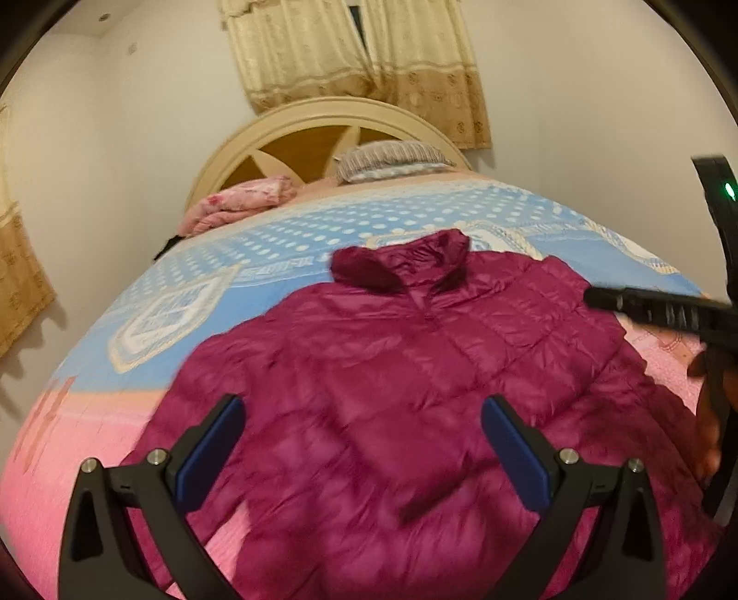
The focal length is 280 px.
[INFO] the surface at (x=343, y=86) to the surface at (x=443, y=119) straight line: 64.5cm
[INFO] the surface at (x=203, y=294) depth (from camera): 53.2cm
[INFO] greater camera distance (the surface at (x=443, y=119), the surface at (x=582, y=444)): The surface at (x=443, y=119)
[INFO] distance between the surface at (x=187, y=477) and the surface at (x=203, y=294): 55.9cm
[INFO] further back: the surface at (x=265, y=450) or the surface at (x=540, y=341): The surface at (x=540, y=341)
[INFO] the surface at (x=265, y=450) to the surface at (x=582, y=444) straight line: 24.5cm
